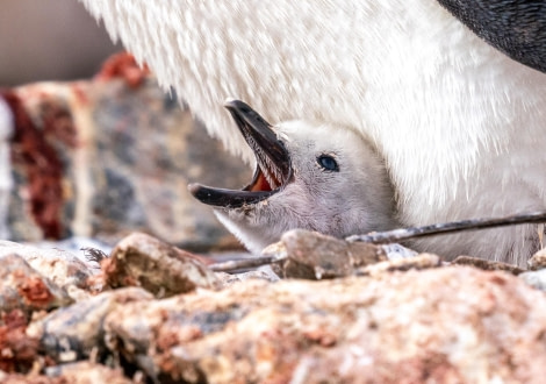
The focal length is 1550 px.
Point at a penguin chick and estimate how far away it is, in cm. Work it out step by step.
Location: (302, 182)
Edges: (193, 184), (390, 186)
Size in the image = sqrt((390 - 193)**2 + (186 - 184)**2) = 197 px
Real size ~ 8.2 cm
Distance = focal length * real size / size in the image = 1550 * 8.2 / 197 = 64.5 cm
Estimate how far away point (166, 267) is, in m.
0.50
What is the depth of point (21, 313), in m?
0.49
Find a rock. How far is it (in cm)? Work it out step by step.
Location: (321, 255)
Edges: (263, 254), (386, 256)
Size in the image = sqrt((386 - 263)**2 + (256 - 254)**2) = 123 px
Real size ~ 4.0 cm
Distance = focal length * real size / size in the image = 1550 * 4.0 / 123 = 50.4 cm
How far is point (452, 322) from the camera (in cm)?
45.4
